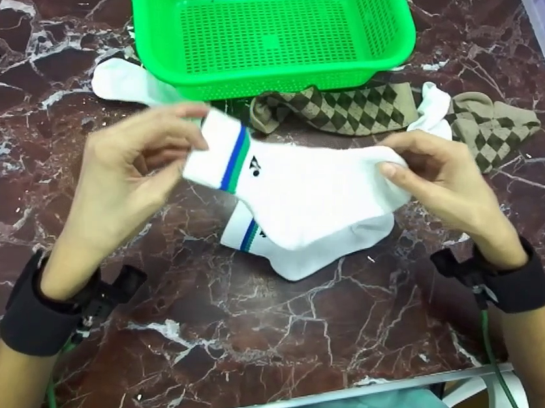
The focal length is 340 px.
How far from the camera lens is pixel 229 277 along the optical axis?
456 mm

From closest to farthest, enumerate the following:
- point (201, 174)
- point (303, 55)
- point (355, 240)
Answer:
point (201, 174) → point (355, 240) → point (303, 55)

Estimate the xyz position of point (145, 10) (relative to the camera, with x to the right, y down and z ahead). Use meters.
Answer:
(-0.170, -0.258, 0.465)

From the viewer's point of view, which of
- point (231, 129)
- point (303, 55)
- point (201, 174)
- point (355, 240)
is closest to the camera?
point (201, 174)

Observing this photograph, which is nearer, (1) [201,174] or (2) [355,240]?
(1) [201,174]

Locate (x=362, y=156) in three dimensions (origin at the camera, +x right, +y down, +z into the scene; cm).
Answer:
(9.3, -4.9, 34.8)

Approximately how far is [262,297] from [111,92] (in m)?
0.362

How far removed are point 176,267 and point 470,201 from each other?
353 mm

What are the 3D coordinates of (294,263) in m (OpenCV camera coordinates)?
(0.029, 0.079, 0.453)

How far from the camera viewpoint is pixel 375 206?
0.365 metres

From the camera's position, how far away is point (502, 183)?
1.726ft

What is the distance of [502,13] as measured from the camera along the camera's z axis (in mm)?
629

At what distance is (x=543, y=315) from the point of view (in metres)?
0.341

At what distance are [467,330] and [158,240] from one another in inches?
17.21

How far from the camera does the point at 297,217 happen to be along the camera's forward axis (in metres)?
0.320

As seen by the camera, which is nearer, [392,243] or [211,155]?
[211,155]

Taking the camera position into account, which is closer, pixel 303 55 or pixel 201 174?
pixel 201 174

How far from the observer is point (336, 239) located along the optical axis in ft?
1.519

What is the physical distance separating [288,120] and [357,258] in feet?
0.767

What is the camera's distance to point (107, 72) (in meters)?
0.511

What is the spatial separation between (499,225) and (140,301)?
1.356 feet

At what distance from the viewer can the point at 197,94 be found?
1.601 ft

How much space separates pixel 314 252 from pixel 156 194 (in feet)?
0.828
